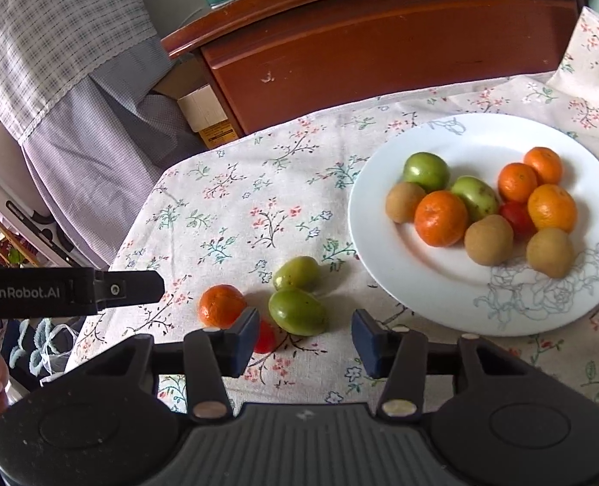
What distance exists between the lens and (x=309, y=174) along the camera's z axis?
28.9 centimetres

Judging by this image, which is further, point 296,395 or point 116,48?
point 116,48

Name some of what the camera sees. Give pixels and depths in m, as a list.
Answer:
- glossy white plate (488, 304): 0.145 m

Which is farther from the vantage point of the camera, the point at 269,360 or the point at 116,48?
the point at 116,48

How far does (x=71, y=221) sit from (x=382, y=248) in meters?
0.607

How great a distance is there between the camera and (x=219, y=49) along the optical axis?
0.976ft

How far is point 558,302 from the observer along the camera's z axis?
12.5 cm

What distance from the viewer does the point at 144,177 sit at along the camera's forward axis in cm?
51.4

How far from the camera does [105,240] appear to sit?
564mm

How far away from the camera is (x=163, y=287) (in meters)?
0.171

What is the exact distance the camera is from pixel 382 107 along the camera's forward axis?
305 mm

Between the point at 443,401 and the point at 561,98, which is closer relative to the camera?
the point at 443,401

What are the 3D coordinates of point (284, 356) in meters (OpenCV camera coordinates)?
(-0.009, 0.068, 0.183)

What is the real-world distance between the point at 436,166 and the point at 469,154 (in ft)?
0.187

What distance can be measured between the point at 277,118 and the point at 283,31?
10.9cm

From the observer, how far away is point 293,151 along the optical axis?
0.332 meters

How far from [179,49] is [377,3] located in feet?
0.702

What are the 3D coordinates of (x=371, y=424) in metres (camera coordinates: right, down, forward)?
(0.013, 0.034, 0.052)
